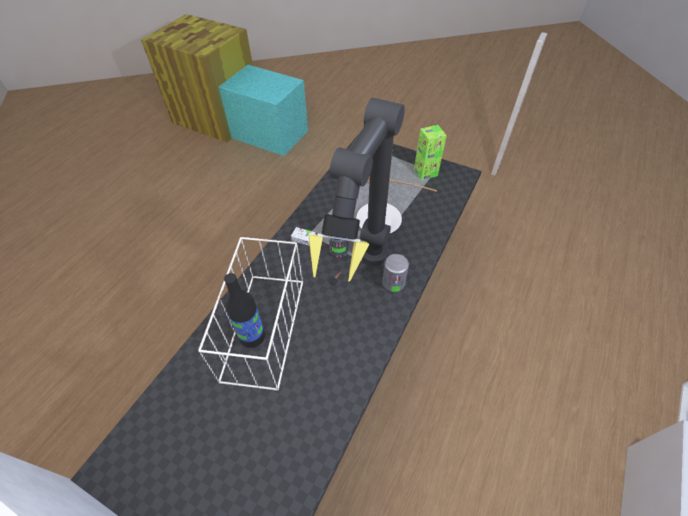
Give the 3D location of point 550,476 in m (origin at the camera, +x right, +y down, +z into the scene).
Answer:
(0.844, 0.890, 1.709)

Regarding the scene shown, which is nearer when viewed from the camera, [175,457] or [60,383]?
[175,457]

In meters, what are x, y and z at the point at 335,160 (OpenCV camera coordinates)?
(-0.018, -0.221, 0.946)

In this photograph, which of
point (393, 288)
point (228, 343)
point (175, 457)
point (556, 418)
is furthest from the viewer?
point (556, 418)

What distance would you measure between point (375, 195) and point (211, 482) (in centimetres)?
84.1

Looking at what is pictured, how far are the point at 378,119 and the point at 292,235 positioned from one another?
60.3cm

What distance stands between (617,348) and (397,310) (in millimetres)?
1424

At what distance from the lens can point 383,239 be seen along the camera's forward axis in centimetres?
130.0

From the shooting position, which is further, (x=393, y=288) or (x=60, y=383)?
(x=60, y=383)

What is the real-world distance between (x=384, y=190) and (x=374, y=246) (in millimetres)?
240

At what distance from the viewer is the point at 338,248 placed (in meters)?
1.387

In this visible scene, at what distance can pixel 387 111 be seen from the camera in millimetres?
968

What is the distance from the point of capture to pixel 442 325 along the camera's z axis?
213.9 cm

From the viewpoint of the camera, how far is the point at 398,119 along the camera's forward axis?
98.2cm

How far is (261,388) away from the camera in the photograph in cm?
114.9

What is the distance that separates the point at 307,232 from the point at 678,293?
2092 millimetres

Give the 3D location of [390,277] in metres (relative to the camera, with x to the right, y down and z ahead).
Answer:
(0.144, 0.059, 1.283)

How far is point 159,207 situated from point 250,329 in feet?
6.102

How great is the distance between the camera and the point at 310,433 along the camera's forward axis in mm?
1078

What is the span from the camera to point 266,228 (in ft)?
8.401

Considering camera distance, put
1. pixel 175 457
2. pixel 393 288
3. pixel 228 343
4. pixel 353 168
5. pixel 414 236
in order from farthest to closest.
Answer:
pixel 414 236, pixel 393 288, pixel 228 343, pixel 175 457, pixel 353 168

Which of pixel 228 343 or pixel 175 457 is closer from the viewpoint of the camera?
pixel 175 457

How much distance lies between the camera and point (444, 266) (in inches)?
93.40
